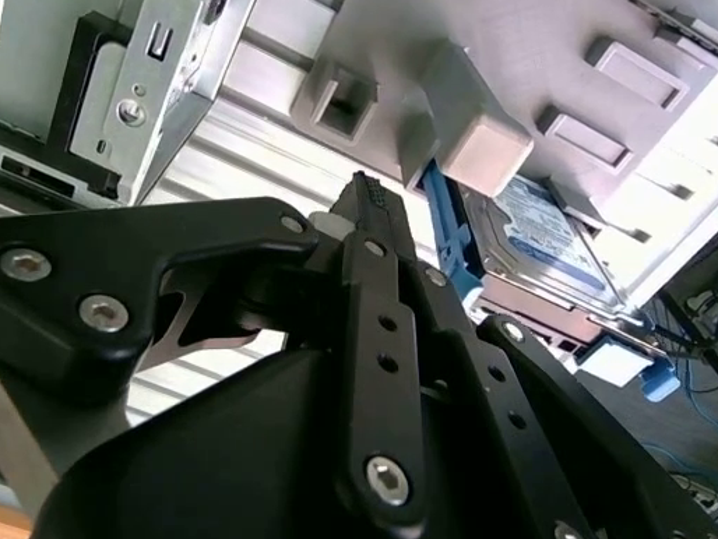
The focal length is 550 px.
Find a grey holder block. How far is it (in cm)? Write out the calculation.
Position in the image: (608, 56)
Edge pixels: (592, 46), (681, 101)
Span in pixels = √((681 − 592)² + (101 − 46)²) = 105 px
Real span ≈ 6.3 cm
Depth = focal length × real span ÷ span in pixels = 550 × 6.3 ÷ 105 = 33.0 cm
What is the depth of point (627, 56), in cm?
31.2
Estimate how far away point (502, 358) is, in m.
0.100
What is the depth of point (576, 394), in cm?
10.3
